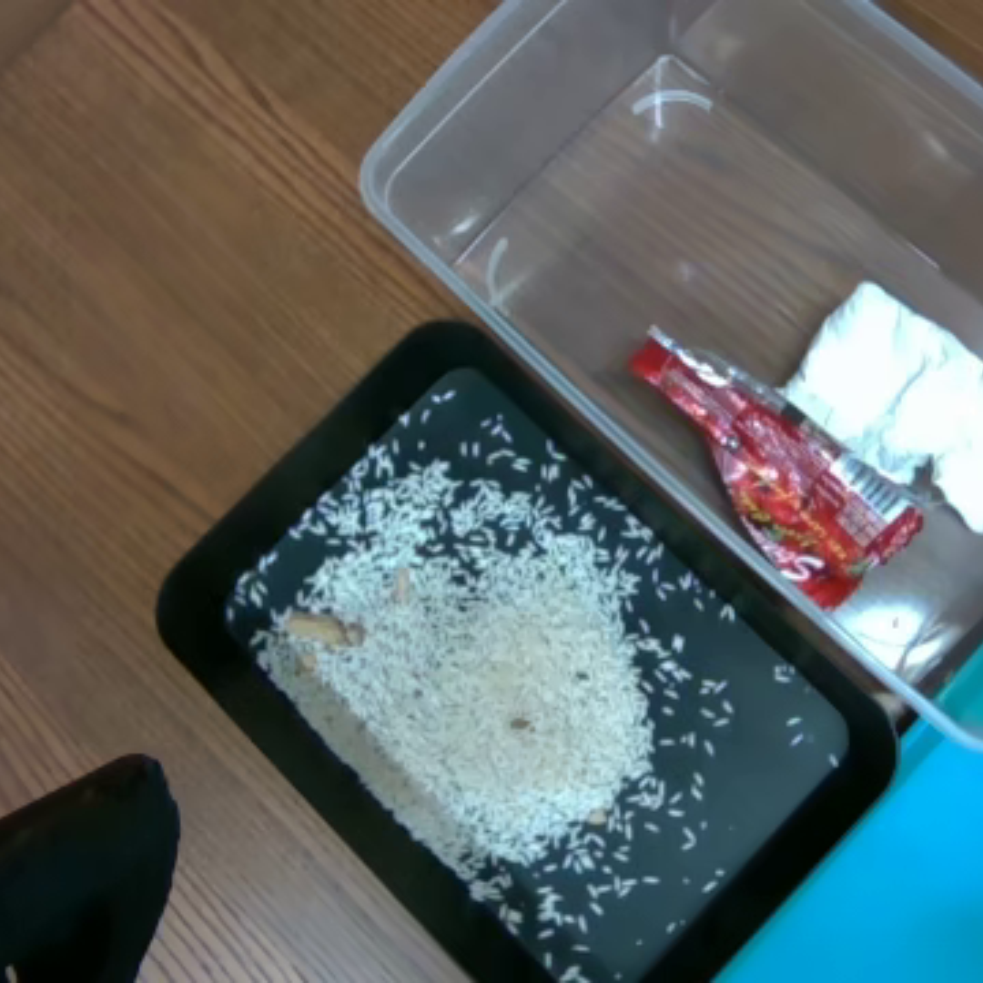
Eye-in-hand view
Ignoring the half of the frame that the red wrapper is in, which half remains to look at, left or right?
Left
Which side of centre, left or right, is the only one the red wrapper is absent from?
Left
Answer true or false: the rice would be the shorter one if set beside the white napkin at pixel (894, 391).
False
If this photo were flipped top-to-bottom, on which side of centre would the black tray at pixel (785, 801) be: right or left?
Right
